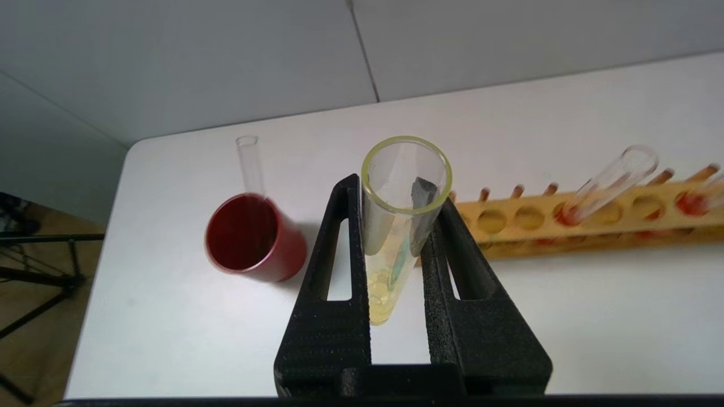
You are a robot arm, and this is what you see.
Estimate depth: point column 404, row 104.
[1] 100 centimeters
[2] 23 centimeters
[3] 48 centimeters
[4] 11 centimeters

[3]

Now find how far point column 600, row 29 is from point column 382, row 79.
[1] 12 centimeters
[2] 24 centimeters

[2]

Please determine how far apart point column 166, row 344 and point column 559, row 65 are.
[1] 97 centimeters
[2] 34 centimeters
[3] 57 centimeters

[3]

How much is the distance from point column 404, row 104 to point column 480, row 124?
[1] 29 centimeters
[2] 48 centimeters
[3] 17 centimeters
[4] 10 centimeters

[4]

